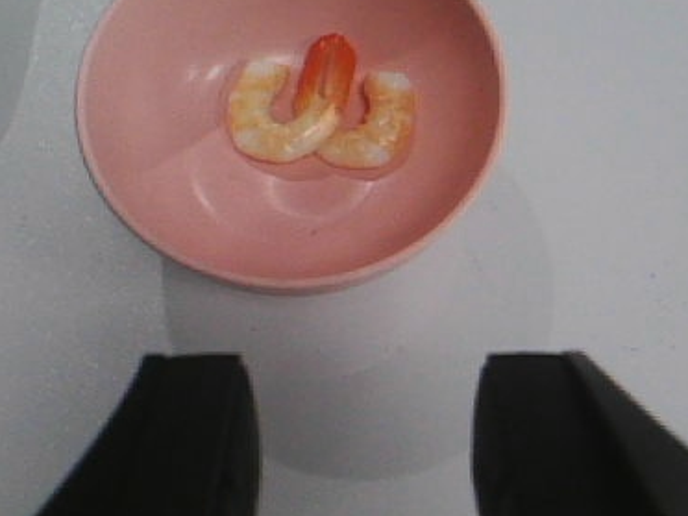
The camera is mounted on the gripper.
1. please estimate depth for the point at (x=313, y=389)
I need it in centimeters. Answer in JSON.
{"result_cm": 31.0}
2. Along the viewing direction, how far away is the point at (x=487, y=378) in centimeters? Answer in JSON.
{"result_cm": 11.0}
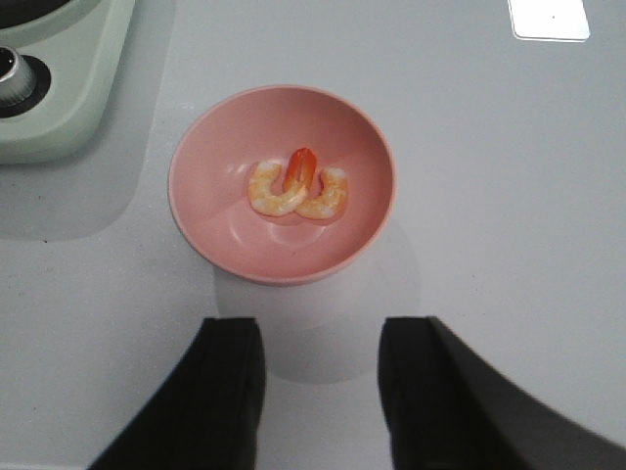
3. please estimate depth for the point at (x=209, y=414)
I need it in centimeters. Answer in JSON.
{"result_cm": 8.0}
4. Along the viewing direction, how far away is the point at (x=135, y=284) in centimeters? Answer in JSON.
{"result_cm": 31.9}
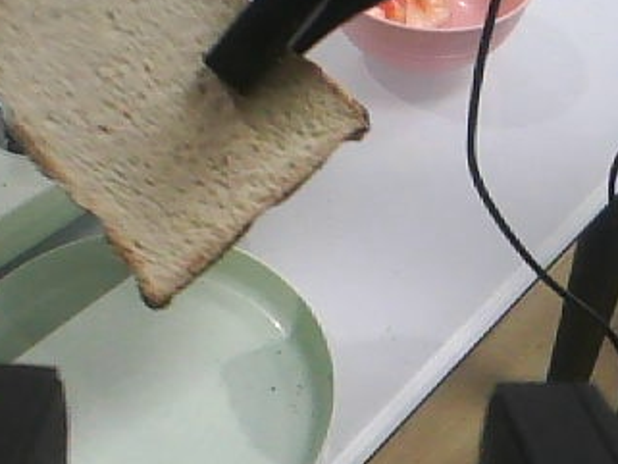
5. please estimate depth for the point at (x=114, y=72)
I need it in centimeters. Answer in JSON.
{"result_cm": 34.1}
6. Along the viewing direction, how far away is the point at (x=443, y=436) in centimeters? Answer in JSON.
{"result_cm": 132.2}
